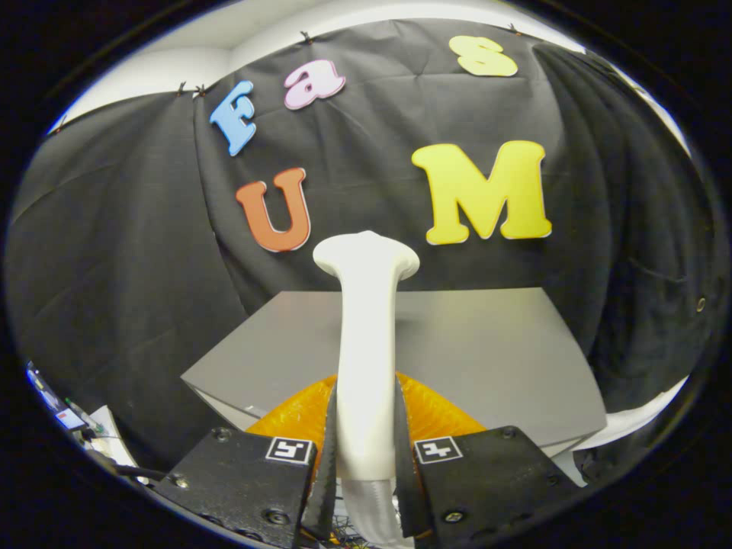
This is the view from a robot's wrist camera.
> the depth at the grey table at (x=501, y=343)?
Maybe 26.5 centimeters.
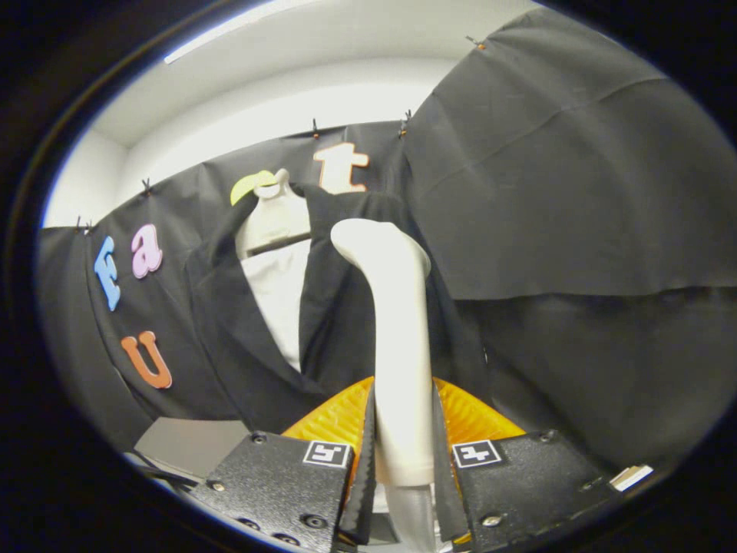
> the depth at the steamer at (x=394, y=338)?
Maybe 12.6 centimeters.
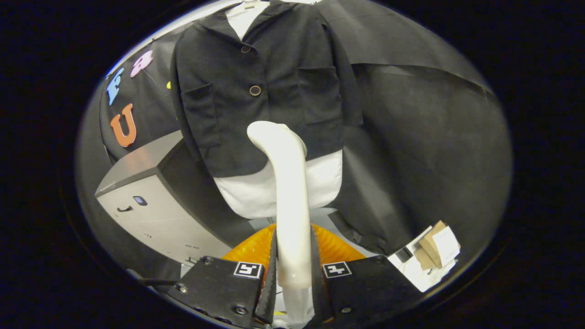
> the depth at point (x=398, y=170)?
Maybe 55.9 centimeters.
